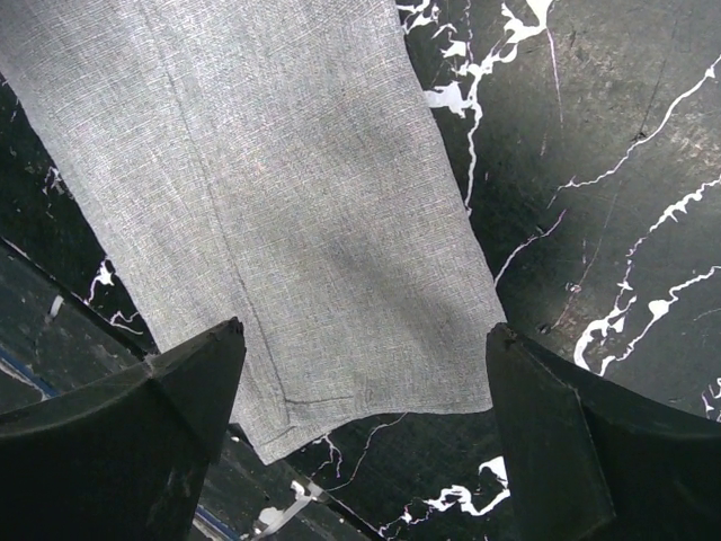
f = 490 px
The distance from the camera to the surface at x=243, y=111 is 20 cm.
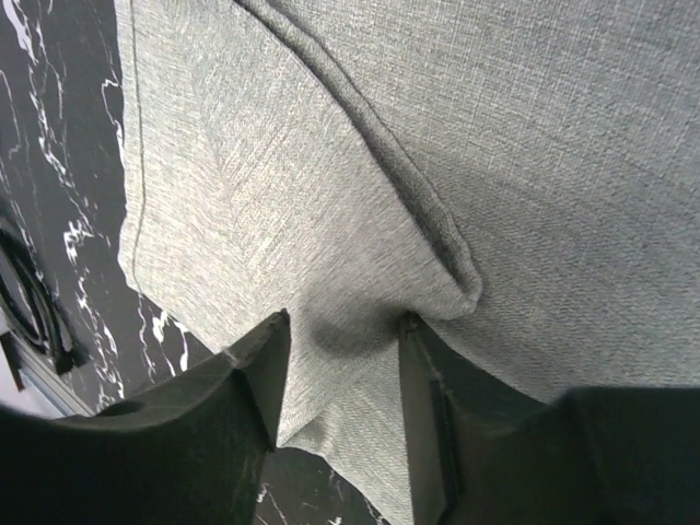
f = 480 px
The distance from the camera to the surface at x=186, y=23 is 18 cm.
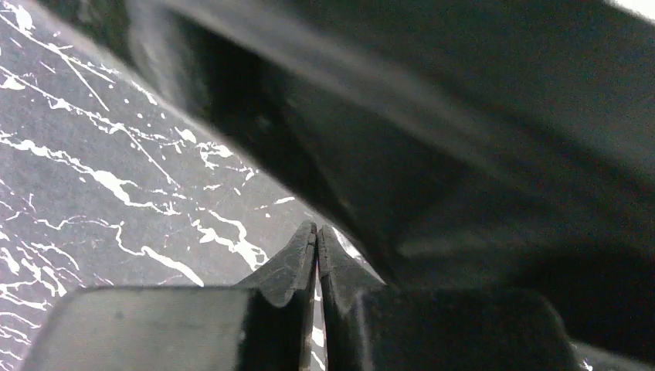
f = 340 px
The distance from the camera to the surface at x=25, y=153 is 22 cm.
